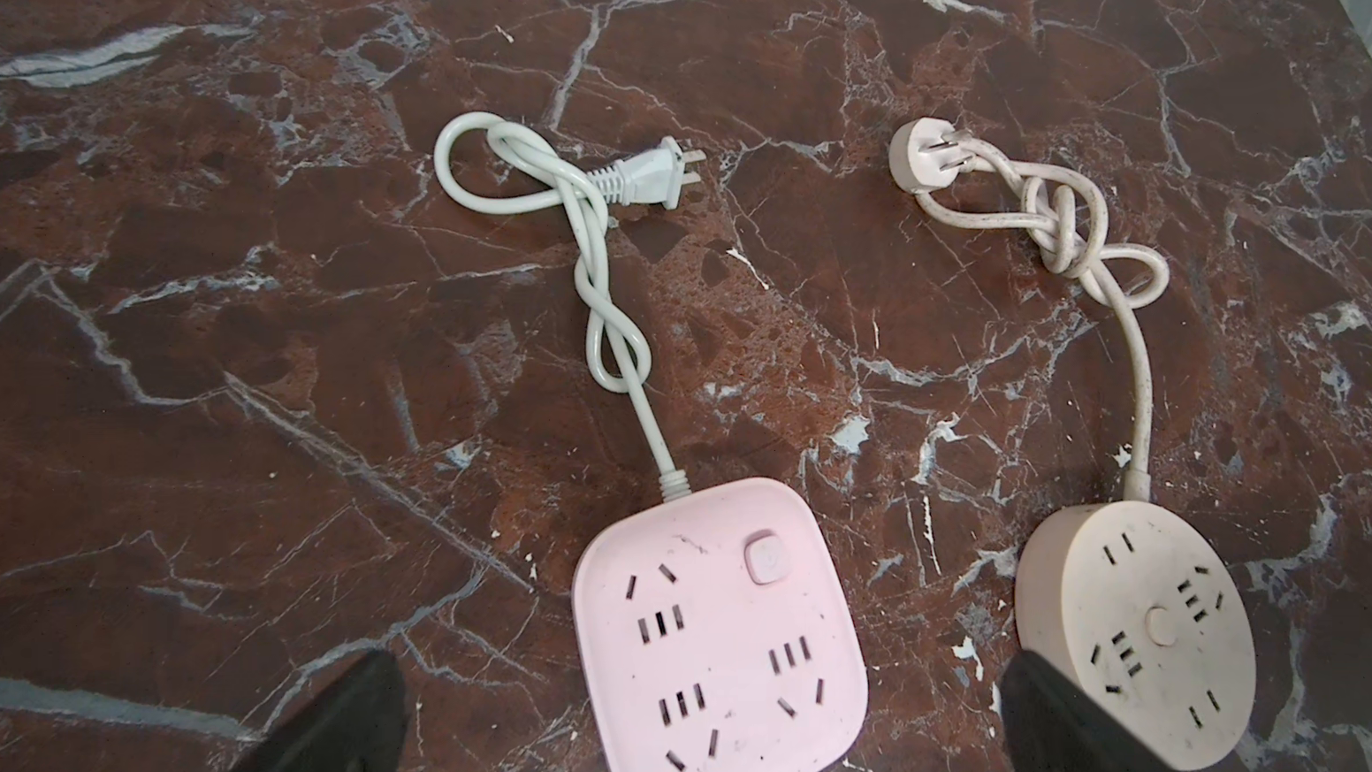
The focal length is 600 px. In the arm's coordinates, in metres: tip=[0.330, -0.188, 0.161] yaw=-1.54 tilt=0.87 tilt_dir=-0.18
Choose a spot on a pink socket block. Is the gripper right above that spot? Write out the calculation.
Pink socket block: at (712, 619)
Where the gripper would land: (612, 647)
Gap right in the picture ≈ 0.035 m
Gap up in the picture ≈ 0.009 m
Picture right, in the arm's axes = (cos(yaw), sin(yaw)) = (cos(-1.54), sin(-1.54)) = (0.031, -1.000)
Picture up, in the arm's axes = (-sin(yaw), cos(yaw)) = (1.000, 0.031)
Move = gap right · picture right + gap up · picture up = 0.035 · (0.031, -1.000) + 0.009 · (1.000, 0.031) = (0.010, -0.035) m
Goal = tip + move = (0.330, -0.188) + (0.010, -0.035) = (0.340, -0.223) m
Length of the move = √(0.010² + (-0.035)²) = 0.036 m
Lined up (within 0.02 m)? 0.036 ≥ 0.02, so no
